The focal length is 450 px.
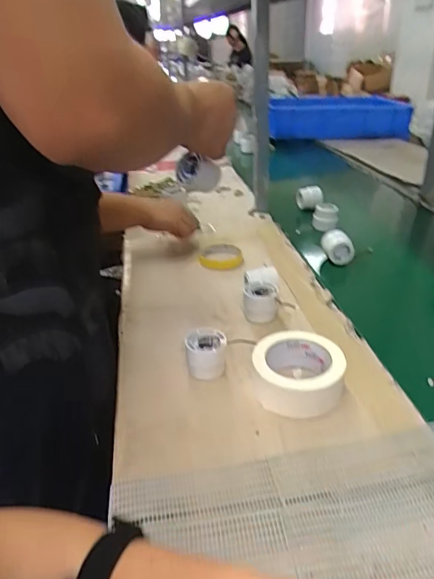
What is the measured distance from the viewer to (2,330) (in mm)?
417

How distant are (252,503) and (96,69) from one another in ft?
1.26

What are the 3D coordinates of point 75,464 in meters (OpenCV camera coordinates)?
(-0.167, 0.206, 0.520)

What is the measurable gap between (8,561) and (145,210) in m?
0.66

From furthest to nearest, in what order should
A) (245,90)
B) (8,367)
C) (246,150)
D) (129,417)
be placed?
(245,90), (246,150), (129,417), (8,367)

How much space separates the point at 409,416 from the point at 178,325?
34.6 centimetres

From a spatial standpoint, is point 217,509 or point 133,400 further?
point 133,400

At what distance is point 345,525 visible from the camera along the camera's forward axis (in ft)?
1.32

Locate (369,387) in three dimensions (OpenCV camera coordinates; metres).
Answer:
(0.190, 0.122, 0.554)

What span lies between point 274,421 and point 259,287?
0.799ft

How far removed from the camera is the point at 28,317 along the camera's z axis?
1.407 feet

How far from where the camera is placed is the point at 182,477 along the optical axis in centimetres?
44.7

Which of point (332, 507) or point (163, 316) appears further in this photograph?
point (163, 316)

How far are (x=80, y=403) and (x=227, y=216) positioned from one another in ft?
2.54

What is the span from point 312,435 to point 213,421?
4.46 inches

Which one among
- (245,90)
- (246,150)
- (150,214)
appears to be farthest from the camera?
(245,90)

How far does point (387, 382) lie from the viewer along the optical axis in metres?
0.56

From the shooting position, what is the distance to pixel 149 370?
1.950 feet

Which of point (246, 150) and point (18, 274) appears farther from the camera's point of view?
point (246, 150)

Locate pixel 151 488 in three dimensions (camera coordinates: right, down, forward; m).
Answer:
(-0.065, 0.196, 0.436)

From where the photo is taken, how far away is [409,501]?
415 millimetres

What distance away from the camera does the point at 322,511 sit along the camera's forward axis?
0.41 m

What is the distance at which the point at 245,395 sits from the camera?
0.55m
